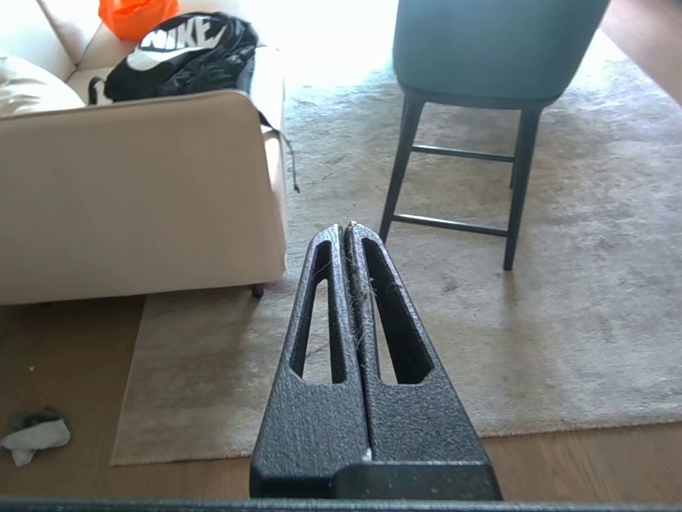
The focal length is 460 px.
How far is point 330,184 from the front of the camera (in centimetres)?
161.8

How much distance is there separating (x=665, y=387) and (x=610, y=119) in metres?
1.106

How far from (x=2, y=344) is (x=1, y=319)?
0.071m

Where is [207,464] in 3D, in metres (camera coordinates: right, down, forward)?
(-0.308, 0.480, 1.026)

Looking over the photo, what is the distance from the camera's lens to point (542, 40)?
897mm

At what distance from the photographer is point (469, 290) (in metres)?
1.318

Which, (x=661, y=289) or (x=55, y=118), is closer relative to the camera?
(x=55, y=118)

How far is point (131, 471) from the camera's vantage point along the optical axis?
1014mm

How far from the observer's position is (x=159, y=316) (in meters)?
1.275

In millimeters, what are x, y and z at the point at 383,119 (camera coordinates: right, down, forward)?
(168, -549, 1860)

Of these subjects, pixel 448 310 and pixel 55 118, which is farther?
pixel 448 310

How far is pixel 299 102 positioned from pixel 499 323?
126.7 cm

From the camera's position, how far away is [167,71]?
45.29 inches

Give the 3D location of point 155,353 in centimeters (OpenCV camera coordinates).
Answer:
(-50.4, 26.3, 120.2)

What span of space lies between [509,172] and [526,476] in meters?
1.005

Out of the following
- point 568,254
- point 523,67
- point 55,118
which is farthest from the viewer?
point 568,254

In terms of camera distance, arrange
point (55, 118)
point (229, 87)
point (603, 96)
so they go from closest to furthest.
point (55, 118) → point (229, 87) → point (603, 96)

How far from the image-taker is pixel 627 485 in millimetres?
1000

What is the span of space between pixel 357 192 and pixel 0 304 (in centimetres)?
110.9

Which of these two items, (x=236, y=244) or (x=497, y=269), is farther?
(x=497, y=269)

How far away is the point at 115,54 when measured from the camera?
1.446 metres

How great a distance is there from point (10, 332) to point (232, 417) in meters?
0.736

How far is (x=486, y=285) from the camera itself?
1328 millimetres
